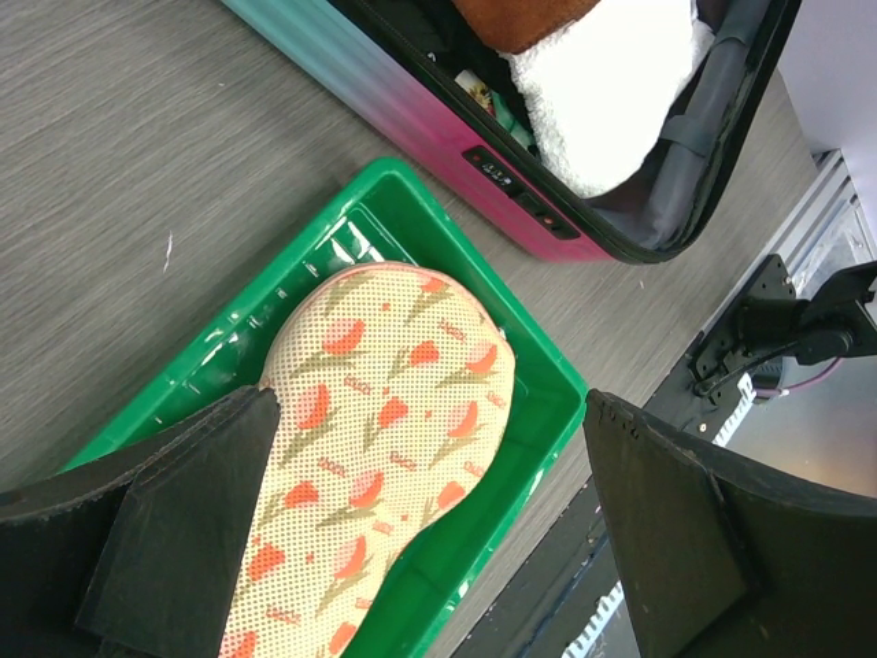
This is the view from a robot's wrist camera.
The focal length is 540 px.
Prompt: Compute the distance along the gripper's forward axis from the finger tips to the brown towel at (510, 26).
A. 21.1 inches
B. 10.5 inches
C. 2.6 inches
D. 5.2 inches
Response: B

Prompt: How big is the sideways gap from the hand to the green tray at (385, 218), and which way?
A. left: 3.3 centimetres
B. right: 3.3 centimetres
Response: A

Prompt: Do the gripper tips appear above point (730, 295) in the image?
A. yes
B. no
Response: B

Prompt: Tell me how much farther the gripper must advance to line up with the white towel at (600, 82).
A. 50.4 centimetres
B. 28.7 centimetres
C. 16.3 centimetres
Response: B

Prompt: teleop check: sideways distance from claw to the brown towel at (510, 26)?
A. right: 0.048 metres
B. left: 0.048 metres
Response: A

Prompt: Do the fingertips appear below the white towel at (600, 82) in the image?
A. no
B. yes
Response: B

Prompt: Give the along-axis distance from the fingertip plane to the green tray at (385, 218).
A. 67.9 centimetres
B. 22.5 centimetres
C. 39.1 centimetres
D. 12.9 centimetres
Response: B

